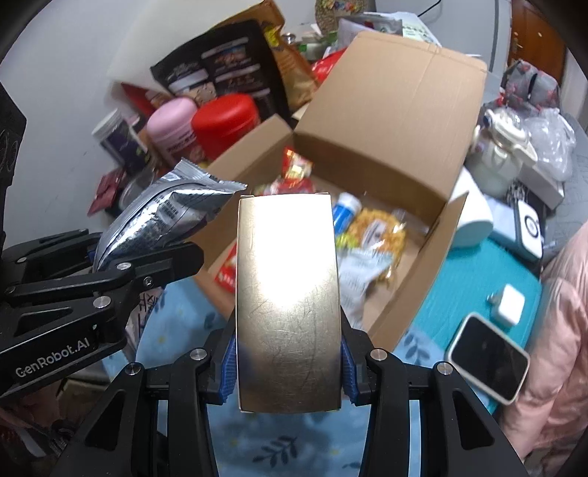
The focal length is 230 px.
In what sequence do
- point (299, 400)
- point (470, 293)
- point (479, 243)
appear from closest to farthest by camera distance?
point (299, 400)
point (470, 293)
point (479, 243)

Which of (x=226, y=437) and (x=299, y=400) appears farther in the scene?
(x=226, y=437)

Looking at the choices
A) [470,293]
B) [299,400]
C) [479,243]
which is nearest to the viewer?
[299,400]

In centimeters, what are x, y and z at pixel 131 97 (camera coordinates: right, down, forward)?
(-31.3, -28.2, 29.8)

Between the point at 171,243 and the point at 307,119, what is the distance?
0.271m

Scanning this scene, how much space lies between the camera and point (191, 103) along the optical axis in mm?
320

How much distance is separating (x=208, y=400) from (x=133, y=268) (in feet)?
0.189

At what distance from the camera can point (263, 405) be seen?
7.6cm

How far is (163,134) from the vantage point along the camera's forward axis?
0.314 meters

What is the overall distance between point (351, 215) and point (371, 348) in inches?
8.22

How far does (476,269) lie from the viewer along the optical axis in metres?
0.244

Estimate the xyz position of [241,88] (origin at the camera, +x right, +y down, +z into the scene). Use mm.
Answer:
(-85, -251, 312)

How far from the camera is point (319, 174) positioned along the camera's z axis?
0.353 meters

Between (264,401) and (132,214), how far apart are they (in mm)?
105

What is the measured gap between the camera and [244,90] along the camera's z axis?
0.316 meters

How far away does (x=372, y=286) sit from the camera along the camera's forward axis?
10.27 inches

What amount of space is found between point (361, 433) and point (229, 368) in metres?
0.222

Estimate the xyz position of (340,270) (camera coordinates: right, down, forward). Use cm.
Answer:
(4.6, 3.2, 21.9)

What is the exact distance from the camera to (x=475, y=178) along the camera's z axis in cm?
28.1

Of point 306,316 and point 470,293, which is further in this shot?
point 470,293

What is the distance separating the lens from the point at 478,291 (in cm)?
22.9

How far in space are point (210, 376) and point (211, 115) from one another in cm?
30.9

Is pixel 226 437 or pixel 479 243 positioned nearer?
pixel 226 437
